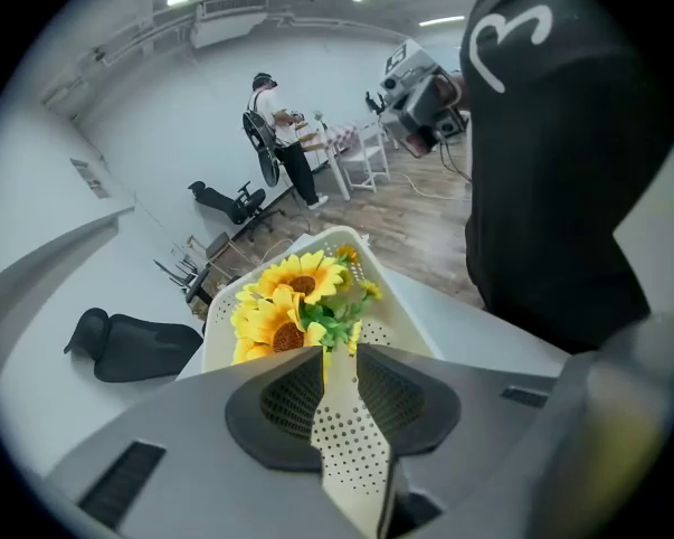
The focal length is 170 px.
[request] In this picture, how far from the camera is the spot at (230, 183)?
1. 3.69 m
2. 6.75 m
3. 12.37 m
4. 2.01 m
[reply] 4
[request] Is it the spot at (314, 200) or the spot at (354, 386) that's farther from the camera?
1. the spot at (354, 386)
2. the spot at (314, 200)
[reply] 2
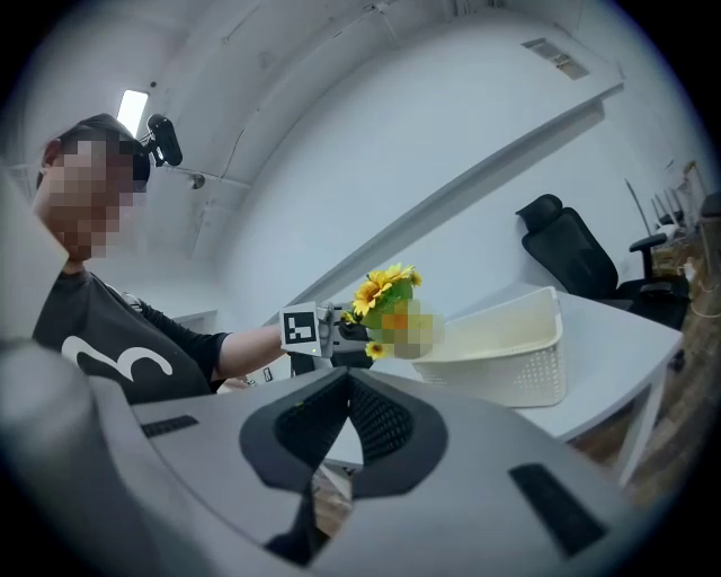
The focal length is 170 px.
[request] In this picture, how far from the camera is the spot at (211, 215)?
1. 1.72 m
2. 0.66 m
3. 1.06 m
[reply] 1
[request] Is it the spot at (459, 385) or the spot at (441, 223) that's farther from the camera?
1. the spot at (441, 223)
2. the spot at (459, 385)
[reply] 1
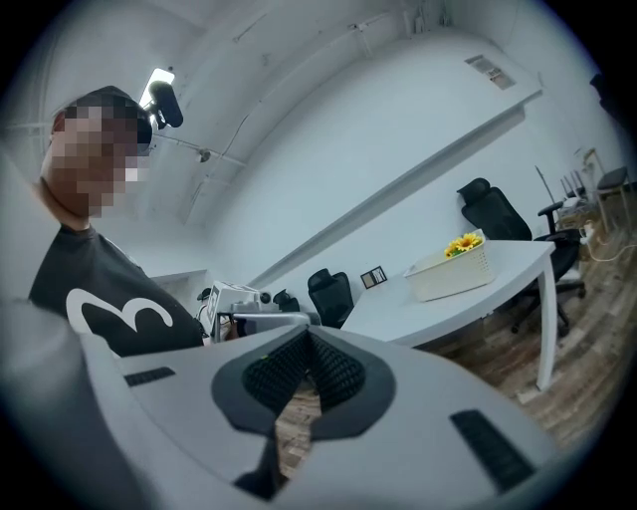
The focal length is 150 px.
[request] In this picture, how far from the camera is the spot at (301, 149)?
1. 0.90 m
2. 1.48 m
[reply] 2
[request] Is it the spot at (232, 143) or the spot at (348, 191) that's farther from the camera?
1. the spot at (348, 191)
2. the spot at (232, 143)
[reply] 2
